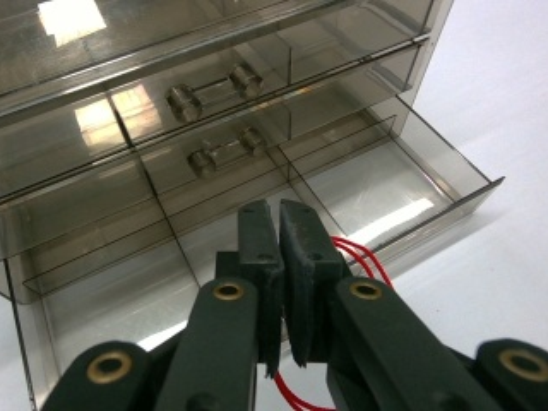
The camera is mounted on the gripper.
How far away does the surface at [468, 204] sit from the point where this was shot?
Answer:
Roughly 0.183 meters from the viewpoint.
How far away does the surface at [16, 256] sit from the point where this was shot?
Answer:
Roughly 0.163 meters from the viewpoint.
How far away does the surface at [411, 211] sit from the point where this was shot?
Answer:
Roughly 0.208 meters from the viewpoint.
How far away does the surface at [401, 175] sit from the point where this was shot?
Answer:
Roughly 0.222 meters from the viewpoint.
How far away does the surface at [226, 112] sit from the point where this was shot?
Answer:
Roughly 0.147 meters from the viewpoint.
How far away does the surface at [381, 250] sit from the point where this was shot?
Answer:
Roughly 0.164 meters from the viewpoint.
